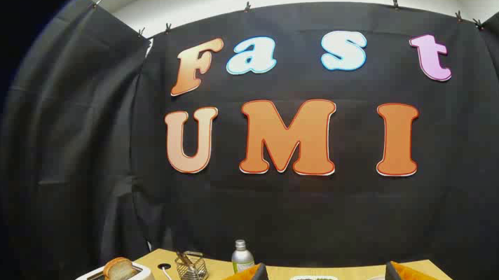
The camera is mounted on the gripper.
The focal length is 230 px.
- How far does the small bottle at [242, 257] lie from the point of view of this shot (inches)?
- roughly 22 in
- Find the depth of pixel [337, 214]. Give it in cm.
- roughly 76 cm
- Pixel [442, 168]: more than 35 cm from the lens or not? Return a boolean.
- true
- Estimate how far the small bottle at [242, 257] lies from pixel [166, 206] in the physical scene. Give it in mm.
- roughly 683 mm
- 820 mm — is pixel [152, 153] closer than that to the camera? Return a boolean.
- false
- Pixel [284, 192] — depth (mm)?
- roughly 845 mm
